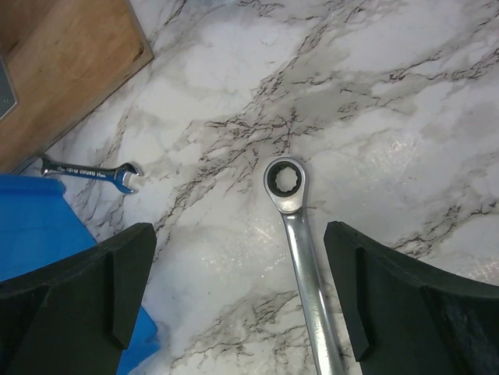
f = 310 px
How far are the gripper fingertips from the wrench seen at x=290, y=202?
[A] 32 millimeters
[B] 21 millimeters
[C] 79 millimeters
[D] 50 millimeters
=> [C]
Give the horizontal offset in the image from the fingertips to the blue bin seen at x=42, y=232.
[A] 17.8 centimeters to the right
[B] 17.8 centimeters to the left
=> [B]
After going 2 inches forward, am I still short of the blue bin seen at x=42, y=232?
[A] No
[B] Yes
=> [B]
